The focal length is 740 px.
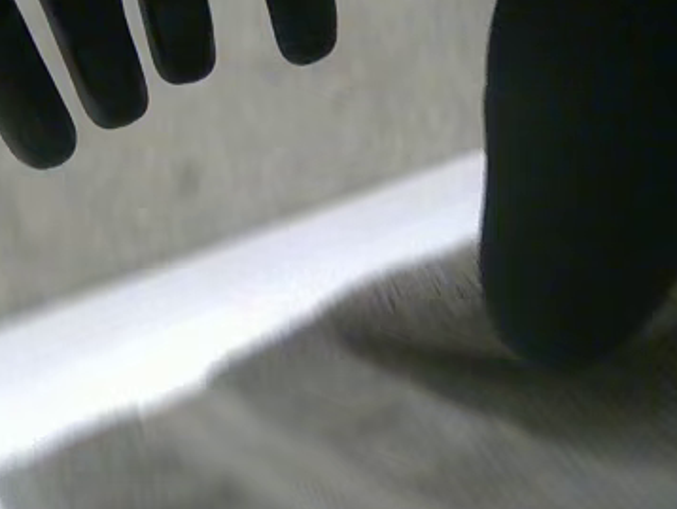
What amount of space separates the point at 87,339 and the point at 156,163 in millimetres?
218

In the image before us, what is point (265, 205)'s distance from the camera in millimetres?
749

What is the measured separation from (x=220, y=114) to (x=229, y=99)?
0.018 meters

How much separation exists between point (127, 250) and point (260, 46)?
9.51 inches

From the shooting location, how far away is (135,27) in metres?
0.648

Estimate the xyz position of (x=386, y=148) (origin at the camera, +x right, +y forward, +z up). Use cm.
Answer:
(5.3, 84.5, 12.0)

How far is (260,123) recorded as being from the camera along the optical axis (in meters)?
0.735

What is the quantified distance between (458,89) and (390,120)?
118 millimetres

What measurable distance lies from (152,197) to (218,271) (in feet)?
0.360

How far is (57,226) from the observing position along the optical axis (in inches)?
24.31

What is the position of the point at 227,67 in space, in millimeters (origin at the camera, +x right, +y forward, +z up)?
(-107, 708, 181)

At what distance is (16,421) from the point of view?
38.9 cm

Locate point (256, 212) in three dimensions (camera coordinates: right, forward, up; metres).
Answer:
(-0.083, 0.743, 0.042)

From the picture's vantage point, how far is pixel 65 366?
461 millimetres

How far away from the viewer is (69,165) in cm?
61.9

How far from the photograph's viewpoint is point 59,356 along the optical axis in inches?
18.94

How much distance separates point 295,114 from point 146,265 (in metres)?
0.223

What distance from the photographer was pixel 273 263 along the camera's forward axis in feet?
1.993
